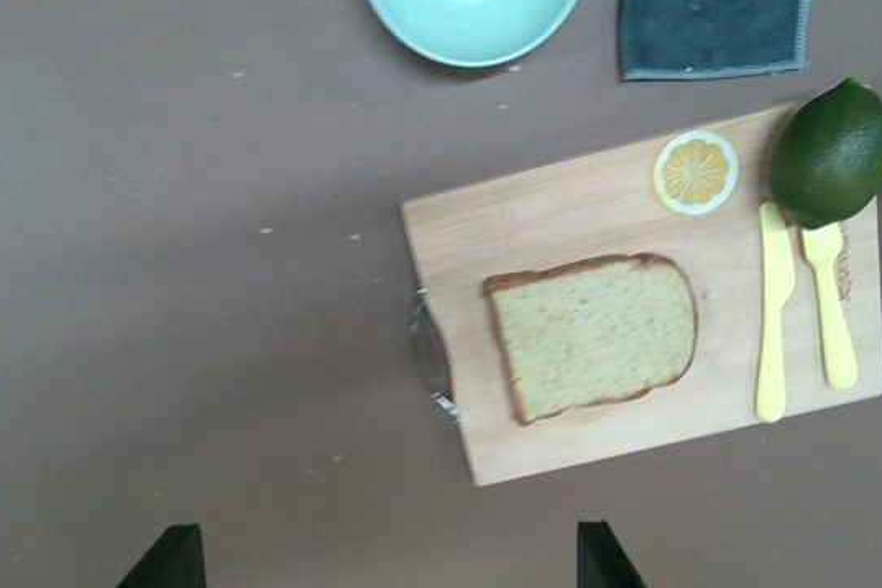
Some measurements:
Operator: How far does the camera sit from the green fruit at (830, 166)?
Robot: around 0.382 m
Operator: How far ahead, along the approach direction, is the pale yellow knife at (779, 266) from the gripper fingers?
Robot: around 0.305 m
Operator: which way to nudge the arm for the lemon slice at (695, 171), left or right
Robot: right
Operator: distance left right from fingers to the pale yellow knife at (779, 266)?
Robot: right by 0.267 m
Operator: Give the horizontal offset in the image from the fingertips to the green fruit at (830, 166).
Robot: right by 0.254 m
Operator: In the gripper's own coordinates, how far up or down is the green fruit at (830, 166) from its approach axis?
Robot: up by 0.115 m
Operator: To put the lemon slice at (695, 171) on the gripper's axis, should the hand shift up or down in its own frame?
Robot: up
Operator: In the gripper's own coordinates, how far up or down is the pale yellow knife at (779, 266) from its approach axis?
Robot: up by 0.050 m
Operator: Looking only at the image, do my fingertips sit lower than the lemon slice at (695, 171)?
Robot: yes
